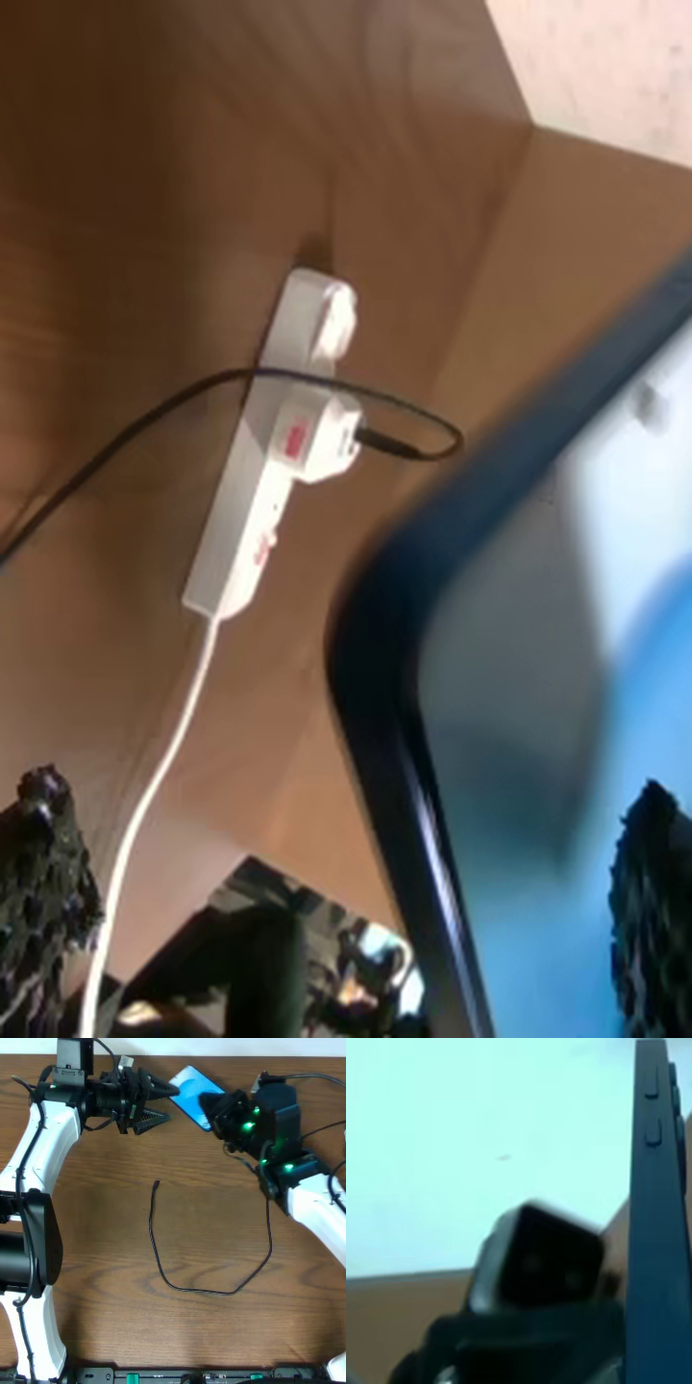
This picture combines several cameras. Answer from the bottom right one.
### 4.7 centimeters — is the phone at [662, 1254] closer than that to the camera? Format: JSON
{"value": false}

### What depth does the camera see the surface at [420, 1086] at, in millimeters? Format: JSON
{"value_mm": 491}

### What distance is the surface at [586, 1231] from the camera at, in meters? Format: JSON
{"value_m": 0.244}

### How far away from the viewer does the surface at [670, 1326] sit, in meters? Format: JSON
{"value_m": 0.084}

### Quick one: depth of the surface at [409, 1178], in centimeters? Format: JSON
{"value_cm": 63.5}

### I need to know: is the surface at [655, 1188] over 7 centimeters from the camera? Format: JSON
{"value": true}

